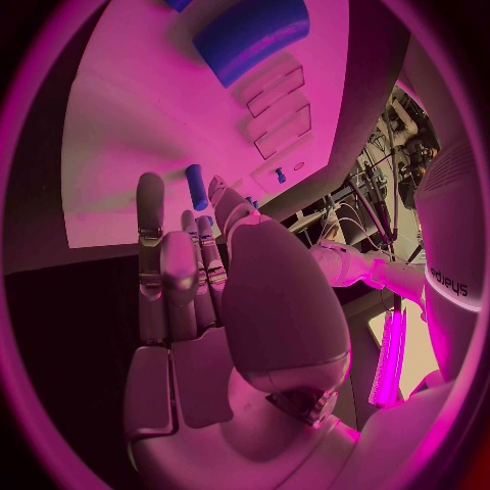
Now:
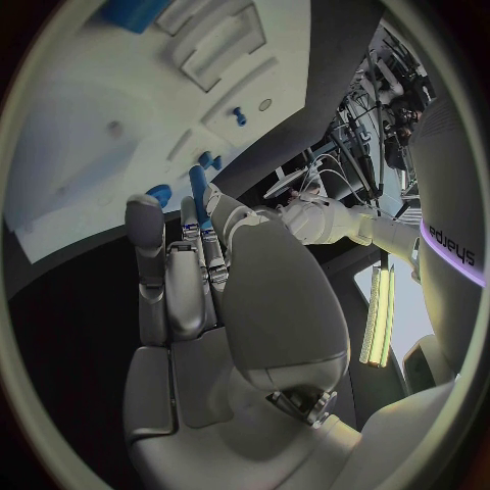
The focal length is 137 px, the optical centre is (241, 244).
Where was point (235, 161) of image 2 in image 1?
[266, 205]
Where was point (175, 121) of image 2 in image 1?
[233, 173]
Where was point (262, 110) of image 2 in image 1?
[296, 170]
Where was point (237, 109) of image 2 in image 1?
[279, 169]
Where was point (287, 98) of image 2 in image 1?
[315, 159]
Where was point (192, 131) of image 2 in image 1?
[243, 180]
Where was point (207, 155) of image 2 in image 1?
[248, 199]
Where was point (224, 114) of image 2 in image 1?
[269, 172]
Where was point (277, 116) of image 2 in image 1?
[305, 173]
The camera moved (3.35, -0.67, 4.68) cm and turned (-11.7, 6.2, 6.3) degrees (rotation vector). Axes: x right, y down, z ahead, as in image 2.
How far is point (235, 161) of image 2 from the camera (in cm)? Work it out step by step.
Match in image 1: (266, 205)
Lens distortion: too large to triangulate
Estimated depth ≈ 32.7 cm
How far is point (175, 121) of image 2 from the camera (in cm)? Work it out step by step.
Match in image 1: (233, 173)
Lens distortion: too large to triangulate
Estimated depth ≈ 12.1 cm
